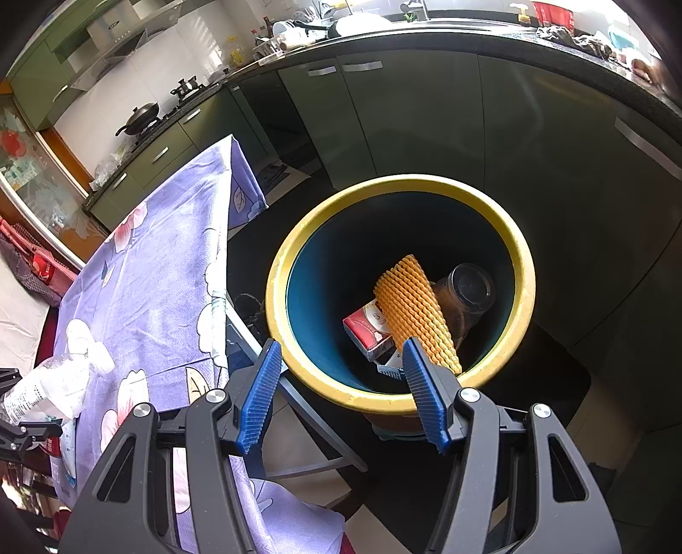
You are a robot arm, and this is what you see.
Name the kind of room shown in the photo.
A kitchen
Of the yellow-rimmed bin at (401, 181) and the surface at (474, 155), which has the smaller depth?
When the yellow-rimmed bin at (401, 181) and the surface at (474, 155) are compared by distance to the camera, the closer is the yellow-rimmed bin at (401, 181).
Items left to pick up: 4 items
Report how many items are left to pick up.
There are 4 items left to pick up.
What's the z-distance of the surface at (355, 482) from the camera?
The surface at (355, 482) appears at a camera distance of 0.628 m.
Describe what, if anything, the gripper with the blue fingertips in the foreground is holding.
The gripper is open and isn't holding anything.
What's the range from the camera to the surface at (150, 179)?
The surface at (150, 179) is at a depth of 1.338 m.
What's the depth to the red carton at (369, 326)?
From the lens, the red carton at (369, 326) is about 0.297 m away.
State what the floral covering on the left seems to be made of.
Fabric or thin plastic sheeting
